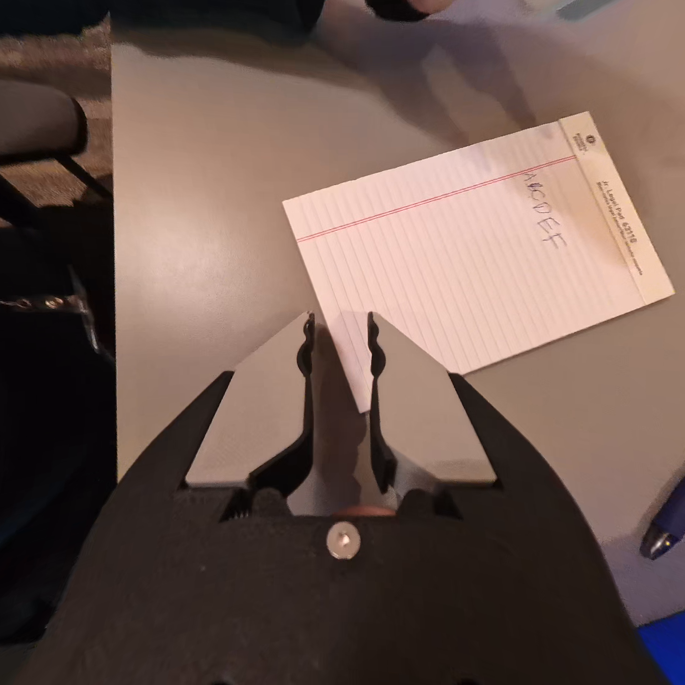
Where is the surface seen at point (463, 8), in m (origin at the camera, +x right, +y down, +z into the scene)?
(0.081, -0.224, 0.193)

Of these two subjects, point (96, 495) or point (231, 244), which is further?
point (96, 495)

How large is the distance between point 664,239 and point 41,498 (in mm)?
512

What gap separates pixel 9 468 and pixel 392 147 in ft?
1.182

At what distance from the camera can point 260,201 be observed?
0.167 meters

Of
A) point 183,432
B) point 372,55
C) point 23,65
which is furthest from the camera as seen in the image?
point 23,65

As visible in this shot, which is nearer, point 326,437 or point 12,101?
point 326,437

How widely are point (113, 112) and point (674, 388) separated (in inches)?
14.49

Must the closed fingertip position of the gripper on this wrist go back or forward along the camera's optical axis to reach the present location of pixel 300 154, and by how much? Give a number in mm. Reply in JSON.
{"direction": "forward", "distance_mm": 20}

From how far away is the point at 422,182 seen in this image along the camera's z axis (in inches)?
6.86

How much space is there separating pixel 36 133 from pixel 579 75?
47.4 centimetres

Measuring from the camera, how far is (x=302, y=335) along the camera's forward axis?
11.2 centimetres

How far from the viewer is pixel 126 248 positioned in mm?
159

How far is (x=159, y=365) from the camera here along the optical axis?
152mm

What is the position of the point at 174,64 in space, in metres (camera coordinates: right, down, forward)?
(-0.101, -0.169, 0.174)

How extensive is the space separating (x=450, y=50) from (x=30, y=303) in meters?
0.371

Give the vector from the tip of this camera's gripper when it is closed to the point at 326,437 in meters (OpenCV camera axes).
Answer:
(-0.008, 0.066, 0.001)

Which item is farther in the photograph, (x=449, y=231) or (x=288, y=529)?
(x=449, y=231)

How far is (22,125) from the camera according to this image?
0.286m

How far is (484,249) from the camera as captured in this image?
0.172 m

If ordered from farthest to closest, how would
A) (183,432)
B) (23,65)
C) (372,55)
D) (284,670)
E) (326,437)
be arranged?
1. (23,65)
2. (372,55)
3. (326,437)
4. (183,432)
5. (284,670)

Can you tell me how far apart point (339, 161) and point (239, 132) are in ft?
0.203

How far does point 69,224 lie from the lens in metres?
0.323

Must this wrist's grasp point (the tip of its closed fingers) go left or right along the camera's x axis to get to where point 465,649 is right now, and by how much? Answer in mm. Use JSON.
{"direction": "right", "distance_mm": 17}

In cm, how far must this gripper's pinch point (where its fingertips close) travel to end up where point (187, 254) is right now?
9.3

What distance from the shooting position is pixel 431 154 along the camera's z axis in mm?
178

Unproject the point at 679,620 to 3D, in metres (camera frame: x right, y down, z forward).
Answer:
(0.177, 0.146, 0.151)
